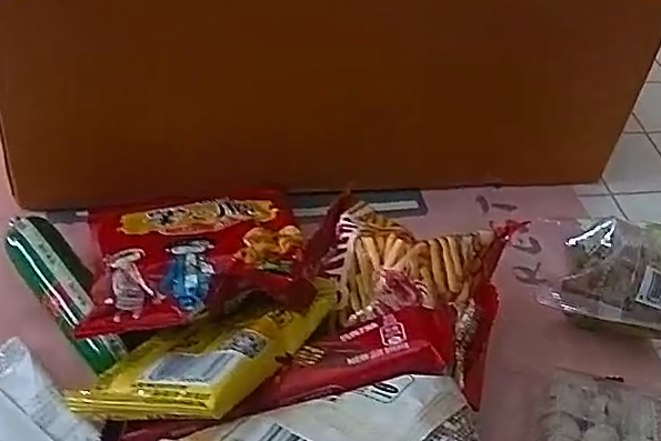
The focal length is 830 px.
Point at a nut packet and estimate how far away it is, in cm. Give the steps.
Location: (172, 264)
Edges: (98, 273), (305, 247)
Span in the image = sqrt((305 - 98)**2 + (273 - 247)**2) = 209 px
Real span ~ 7.5 cm
Distance = focal length * real span / span in the image = 830 * 7.5 / 209 = 29.8 cm
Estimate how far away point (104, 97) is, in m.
0.32
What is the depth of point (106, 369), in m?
0.29
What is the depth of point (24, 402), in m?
0.29
